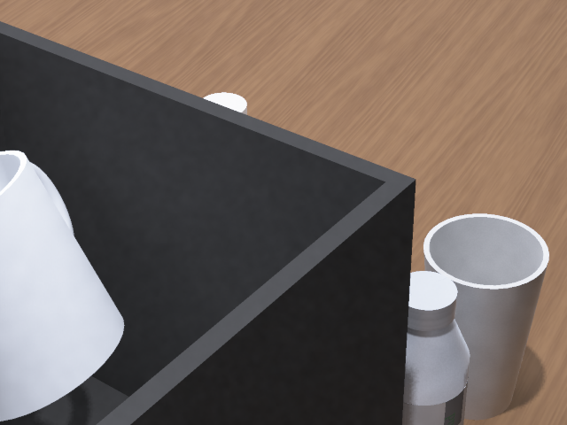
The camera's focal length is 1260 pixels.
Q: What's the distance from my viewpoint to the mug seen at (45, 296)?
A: 54.2 centimeters
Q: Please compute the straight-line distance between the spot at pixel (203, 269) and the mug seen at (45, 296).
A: 10.8 centimeters
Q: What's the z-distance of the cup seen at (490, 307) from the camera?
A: 65.9 centimeters
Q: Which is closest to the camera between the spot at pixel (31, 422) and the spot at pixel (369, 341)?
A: The spot at pixel (369, 341)
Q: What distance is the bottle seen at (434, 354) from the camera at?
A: 60.7 centimeters
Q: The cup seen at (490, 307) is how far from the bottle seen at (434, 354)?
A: 6.6 centimeters
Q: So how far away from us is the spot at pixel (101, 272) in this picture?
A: 68.8 centimeters
